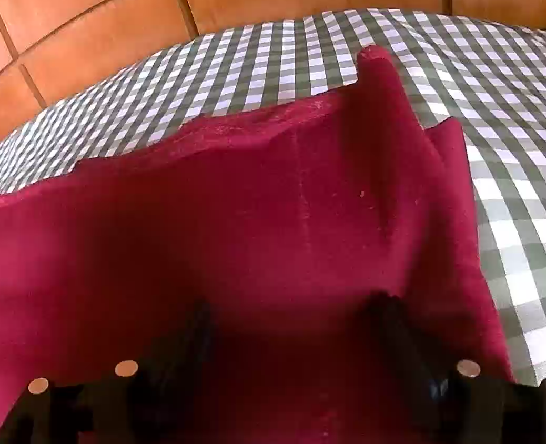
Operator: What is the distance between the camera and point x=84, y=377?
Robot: Approximately 118 mm
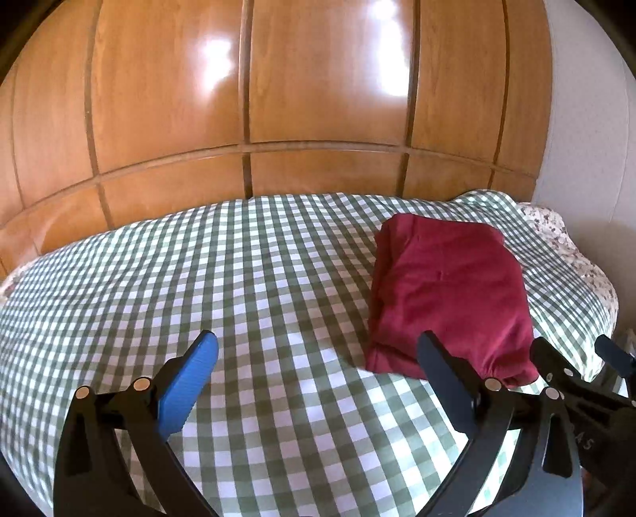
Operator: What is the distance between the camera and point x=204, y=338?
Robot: Approximately 96 mm
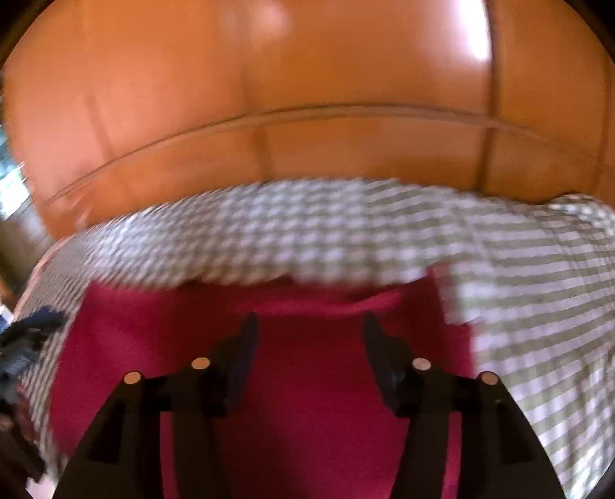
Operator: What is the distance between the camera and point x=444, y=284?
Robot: Approximately 230 mm
